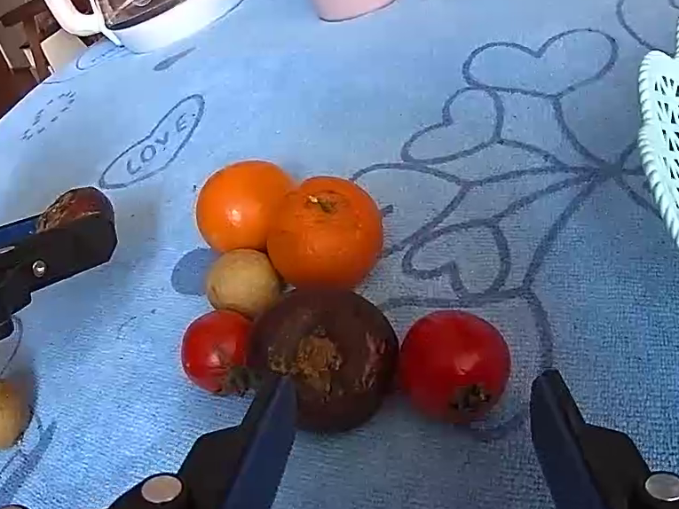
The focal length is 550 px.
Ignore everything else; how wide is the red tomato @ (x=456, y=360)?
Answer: Around 2.9 centimetres
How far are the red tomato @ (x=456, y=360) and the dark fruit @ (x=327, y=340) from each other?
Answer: Around 3.5 centimetres
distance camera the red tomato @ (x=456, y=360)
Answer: Around 13.0 centimetres
